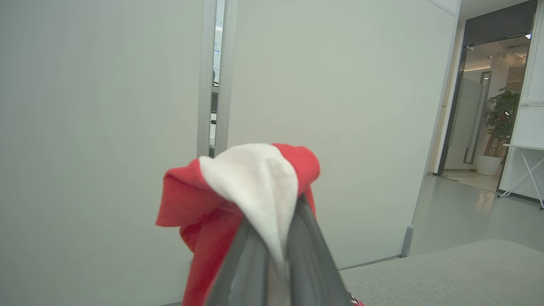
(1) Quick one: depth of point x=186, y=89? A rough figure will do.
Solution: The estimated depth of point x=186, y=89 from the camera is 0.56 metres.
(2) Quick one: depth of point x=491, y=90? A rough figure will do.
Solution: The estimated depth of point x=491, y=90 from the camera is 3.49 metres.
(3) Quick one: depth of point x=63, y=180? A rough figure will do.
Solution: The estimated depth of point x=63, y=180 from the camera is 0.49 metres.
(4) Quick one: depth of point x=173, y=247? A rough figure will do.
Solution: The estimated depth of point x=173, y=247 from the camera is 0.62 metres.
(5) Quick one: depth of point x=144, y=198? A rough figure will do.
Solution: The estimated depth of point x=144, y=198 from the camera is 0.56 metres.
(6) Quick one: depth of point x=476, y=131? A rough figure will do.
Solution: The estimated depth of point x=476, y=131 from the camera is 3.73 metres.
